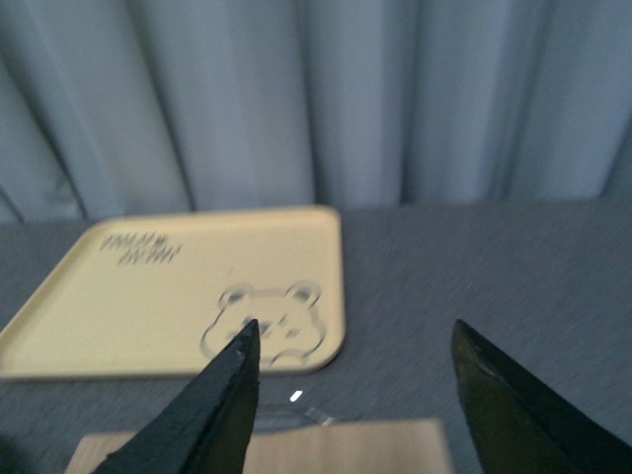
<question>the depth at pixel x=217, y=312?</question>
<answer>365 millimetres</answer>
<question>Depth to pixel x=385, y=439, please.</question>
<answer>242 millimetres</answer>
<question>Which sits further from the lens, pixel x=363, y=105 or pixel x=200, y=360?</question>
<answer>Pixel x=363, y=105</answer>
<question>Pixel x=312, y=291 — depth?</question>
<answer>375 millimetres</answer>
